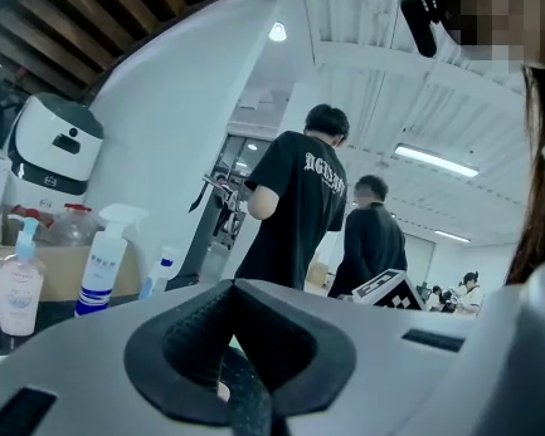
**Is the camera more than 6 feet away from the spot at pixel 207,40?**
Nope.

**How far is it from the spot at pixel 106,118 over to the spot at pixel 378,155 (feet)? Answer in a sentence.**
The estimated distance from the spot at pixel 378,155 to the spot at pixel 106,118 is 12.3 feet.

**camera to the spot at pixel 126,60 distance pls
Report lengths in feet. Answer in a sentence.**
Looking through the camera, the spot at pixel 126,60 is about 4.0 feet away.

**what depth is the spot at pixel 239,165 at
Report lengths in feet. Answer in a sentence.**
The camera sees the spot at pixel 239,165 at a depth of 19.7 feet.

